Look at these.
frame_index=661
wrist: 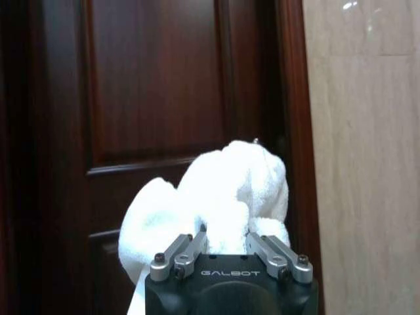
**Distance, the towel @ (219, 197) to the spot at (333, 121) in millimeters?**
594

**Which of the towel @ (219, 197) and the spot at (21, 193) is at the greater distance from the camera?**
spot at (21, 193)

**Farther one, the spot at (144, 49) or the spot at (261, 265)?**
spot at (144, 49)

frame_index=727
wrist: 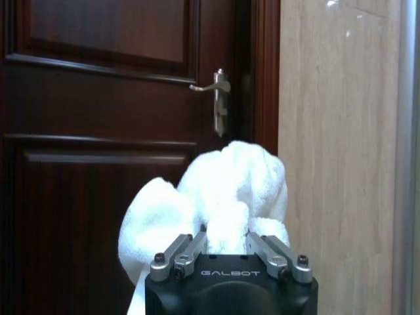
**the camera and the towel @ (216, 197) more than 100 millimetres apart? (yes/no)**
Yes

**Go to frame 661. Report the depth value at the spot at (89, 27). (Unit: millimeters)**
624

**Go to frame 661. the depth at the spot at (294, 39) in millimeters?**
622

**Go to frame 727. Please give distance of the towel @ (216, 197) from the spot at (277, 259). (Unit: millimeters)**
84

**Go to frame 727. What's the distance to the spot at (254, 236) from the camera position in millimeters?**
169

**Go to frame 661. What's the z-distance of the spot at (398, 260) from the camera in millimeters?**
690

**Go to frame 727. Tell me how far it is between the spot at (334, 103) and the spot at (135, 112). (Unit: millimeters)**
593

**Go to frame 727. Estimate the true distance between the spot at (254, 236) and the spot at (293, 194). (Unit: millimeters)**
492

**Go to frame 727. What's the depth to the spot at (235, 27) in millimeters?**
650

